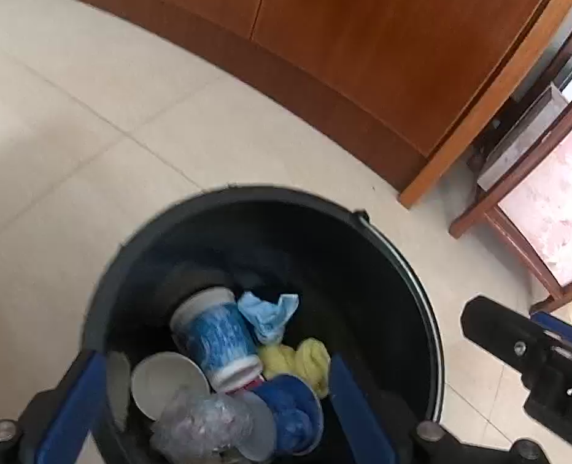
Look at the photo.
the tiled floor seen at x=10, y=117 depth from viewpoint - 509 mm
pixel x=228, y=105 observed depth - 684 mm
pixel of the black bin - x=409, y=282
